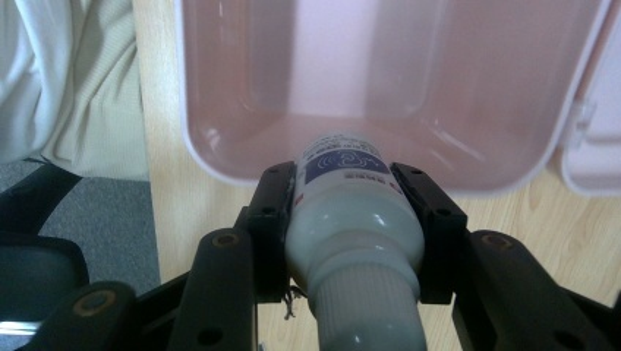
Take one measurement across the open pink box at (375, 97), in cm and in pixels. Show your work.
Actual span ≈ 15.4 cm
Edge pixels: (186, 97), (573, 97)
Apparent span = 573 - 186 = 387 px
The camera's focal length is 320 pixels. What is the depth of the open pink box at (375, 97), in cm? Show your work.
Depth = focal length · actual span / apparent span = 320 · 15.4 / 387 = 12.7 cm
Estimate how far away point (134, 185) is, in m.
0.867
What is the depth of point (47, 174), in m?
0.437
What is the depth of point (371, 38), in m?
0.231
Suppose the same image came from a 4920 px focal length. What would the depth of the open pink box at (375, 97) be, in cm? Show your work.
Depth = focal length · actual span / apparent span = 4920 · 15.4 / 387 = 195.8 cm
